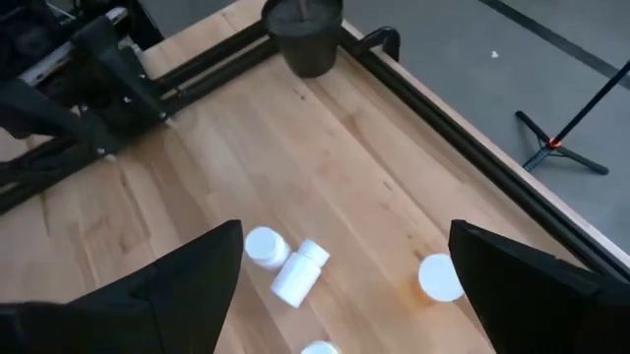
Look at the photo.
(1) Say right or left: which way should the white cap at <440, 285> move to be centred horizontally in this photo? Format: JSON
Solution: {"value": "left"}
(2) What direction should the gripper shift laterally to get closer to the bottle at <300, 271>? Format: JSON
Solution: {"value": "left"}
